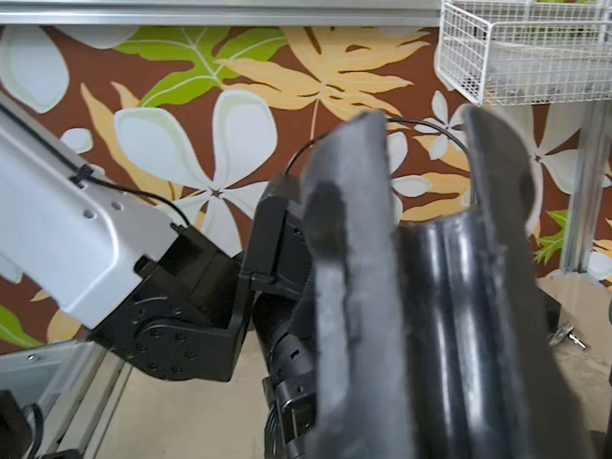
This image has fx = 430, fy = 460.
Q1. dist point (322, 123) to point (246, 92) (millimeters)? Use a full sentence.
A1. A straight line from point (322, 123) to point (246, 92) would be 103 mm long.

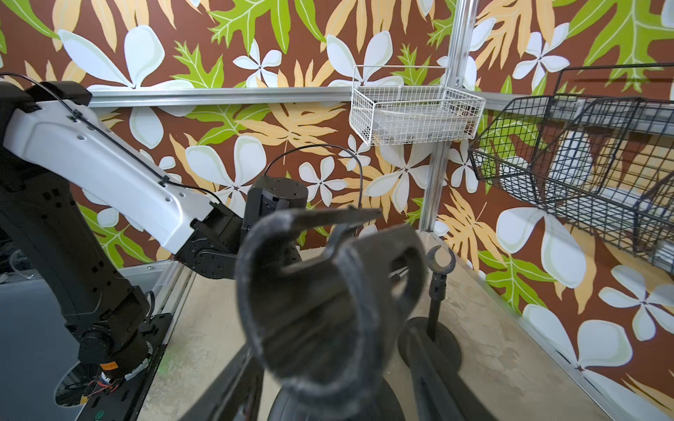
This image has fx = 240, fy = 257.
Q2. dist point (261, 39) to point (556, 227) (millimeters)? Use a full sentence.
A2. A straight line from point (261, 39) to point (556, 227) would be 691 mm long.

